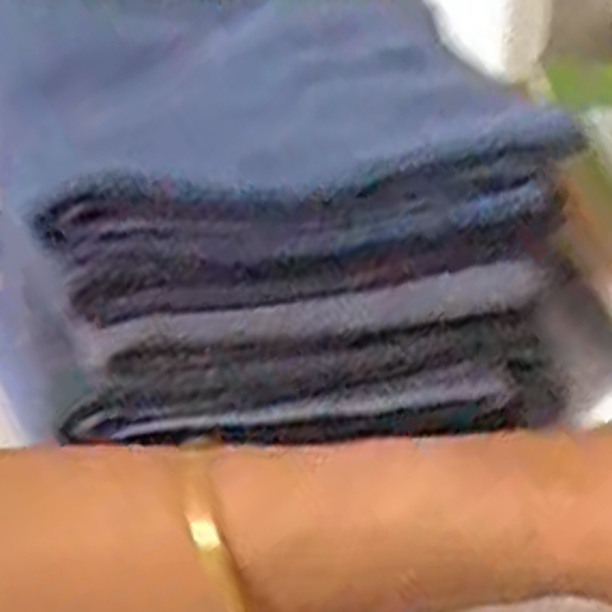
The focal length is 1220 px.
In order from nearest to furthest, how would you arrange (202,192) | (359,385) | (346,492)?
(346,492) < (202,192) < (359,385)

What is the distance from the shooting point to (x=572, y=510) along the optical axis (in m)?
0.252

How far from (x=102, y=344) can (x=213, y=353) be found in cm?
3.5

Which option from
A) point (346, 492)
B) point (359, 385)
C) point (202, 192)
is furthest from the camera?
point (359, 385)

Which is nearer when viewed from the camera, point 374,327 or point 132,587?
point 132,587

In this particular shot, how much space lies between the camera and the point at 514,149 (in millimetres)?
404

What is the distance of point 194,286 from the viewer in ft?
1.249

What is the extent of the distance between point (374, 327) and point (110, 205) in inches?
3.95

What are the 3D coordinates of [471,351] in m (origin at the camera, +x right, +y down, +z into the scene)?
(0.057, 0.016, 0.422)

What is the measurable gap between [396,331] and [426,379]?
0.073 ft

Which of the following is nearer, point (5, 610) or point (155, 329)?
point (5, 610)

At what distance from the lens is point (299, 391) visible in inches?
16.02

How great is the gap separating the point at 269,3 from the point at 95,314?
176 millimetres

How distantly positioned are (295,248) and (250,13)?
134 millimetres

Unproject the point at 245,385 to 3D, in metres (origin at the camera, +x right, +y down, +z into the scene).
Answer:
(-0.020, 0.026, 0.397)

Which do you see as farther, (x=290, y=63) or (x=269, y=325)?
(x=290, y=63)

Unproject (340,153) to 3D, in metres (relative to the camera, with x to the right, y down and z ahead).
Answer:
(0.012, -0.051, 0.412)

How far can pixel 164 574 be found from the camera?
0.278m

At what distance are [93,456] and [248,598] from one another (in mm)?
51

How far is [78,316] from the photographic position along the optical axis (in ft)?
1.229

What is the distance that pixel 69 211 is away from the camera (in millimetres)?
358

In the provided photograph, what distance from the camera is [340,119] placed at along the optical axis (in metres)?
0.423

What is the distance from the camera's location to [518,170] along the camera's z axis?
0.405 m
